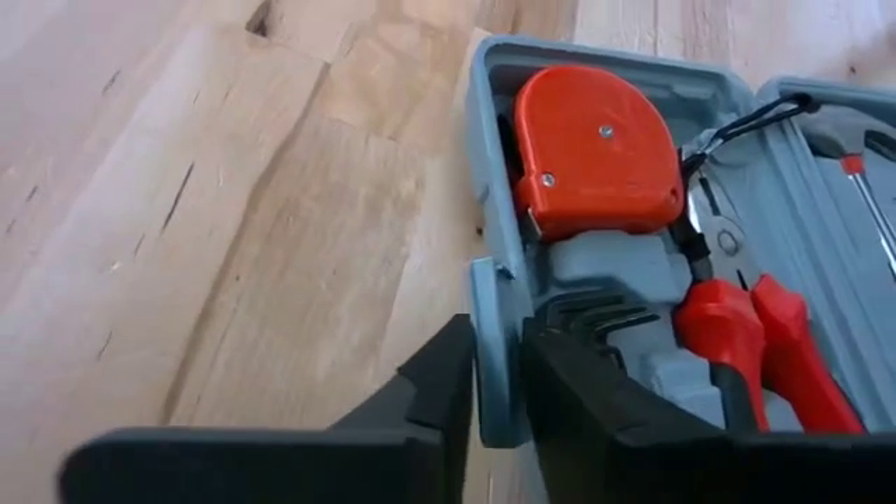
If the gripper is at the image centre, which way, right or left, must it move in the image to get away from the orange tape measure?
left
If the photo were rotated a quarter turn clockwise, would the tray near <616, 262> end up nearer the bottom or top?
bottom
